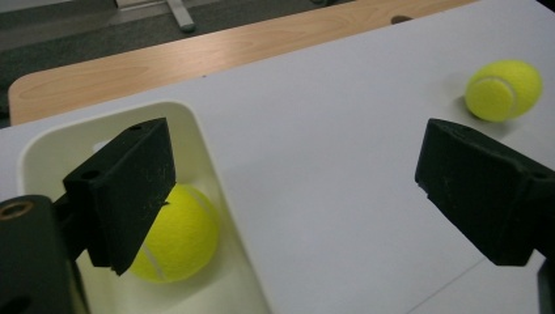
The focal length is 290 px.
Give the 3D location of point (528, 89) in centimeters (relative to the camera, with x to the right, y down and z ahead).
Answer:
(25.4, -6.9, 28.6)

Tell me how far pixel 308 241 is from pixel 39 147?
0.197 metres

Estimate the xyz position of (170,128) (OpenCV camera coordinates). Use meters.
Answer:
(-0.076, -0.020, 0.202)

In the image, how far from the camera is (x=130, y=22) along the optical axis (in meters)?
1.445

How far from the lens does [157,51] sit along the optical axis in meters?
0.377

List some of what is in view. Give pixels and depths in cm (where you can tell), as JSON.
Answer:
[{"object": "white tray", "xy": [196, 140]}, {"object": "ball", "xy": [503, 90], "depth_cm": 29.1}]

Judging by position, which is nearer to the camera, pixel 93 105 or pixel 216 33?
pixel 93 105

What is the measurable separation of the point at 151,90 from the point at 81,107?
85mm

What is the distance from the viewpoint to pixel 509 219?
2.55 inches

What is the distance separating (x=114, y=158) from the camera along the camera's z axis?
0.070 meters

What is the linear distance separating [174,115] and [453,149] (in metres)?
0.165

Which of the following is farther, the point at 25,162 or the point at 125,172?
the point at 25,162

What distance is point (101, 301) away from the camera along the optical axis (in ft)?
0.627

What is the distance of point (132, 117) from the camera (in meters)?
0.186

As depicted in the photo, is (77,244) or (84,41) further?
(84,41)

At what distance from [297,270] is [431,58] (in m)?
0.343

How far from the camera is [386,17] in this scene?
47.4 cm

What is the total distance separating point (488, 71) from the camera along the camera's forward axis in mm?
303
